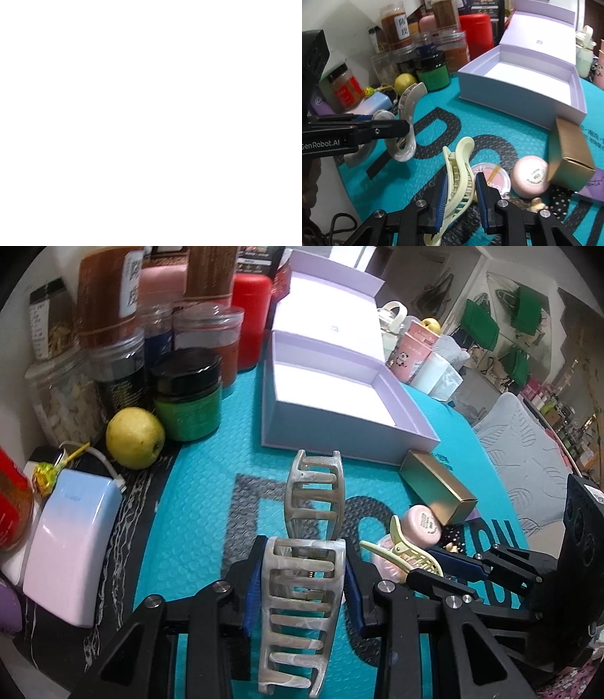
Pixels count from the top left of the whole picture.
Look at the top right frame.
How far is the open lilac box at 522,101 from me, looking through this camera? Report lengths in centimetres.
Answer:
19.5 cm
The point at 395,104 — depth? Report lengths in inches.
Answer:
12.2 in
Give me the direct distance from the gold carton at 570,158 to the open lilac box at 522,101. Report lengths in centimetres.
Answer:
12.1 cm
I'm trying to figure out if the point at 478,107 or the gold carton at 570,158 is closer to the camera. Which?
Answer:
the gold carton at 570,158
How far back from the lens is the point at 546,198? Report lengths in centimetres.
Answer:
11.6 cm
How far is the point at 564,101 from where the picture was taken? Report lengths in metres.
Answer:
0.230 m
